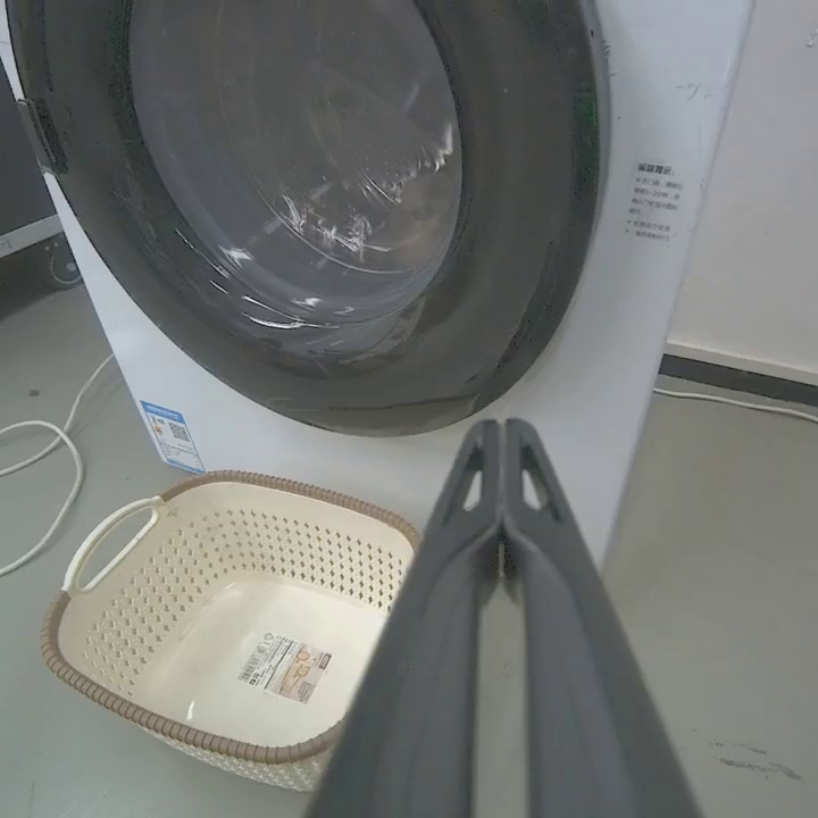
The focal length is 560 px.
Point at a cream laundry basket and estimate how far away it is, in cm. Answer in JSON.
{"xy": [215, 634], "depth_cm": 59.9}
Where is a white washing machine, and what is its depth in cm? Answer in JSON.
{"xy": [377, 183], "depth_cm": 45.0}
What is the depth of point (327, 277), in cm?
51.8
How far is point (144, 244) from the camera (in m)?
0.498
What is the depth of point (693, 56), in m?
0.300
